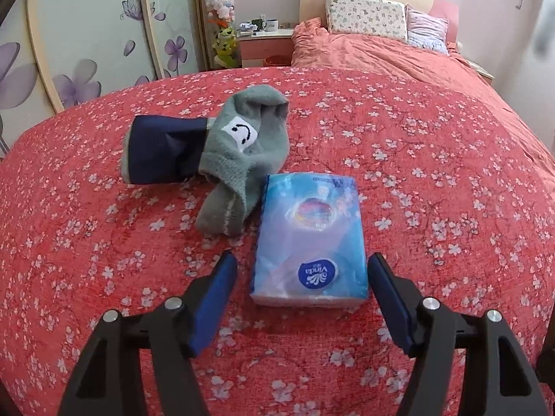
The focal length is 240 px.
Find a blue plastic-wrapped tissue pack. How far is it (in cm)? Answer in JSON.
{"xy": [309, 234], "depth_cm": 11.3}
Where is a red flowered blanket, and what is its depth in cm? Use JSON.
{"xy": [439, 188], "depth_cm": 16.5}
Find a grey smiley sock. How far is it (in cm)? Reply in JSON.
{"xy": [244, 142], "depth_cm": 13.2}
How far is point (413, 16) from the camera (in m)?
1.36
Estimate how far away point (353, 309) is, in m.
0.11
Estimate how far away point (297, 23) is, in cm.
160.3
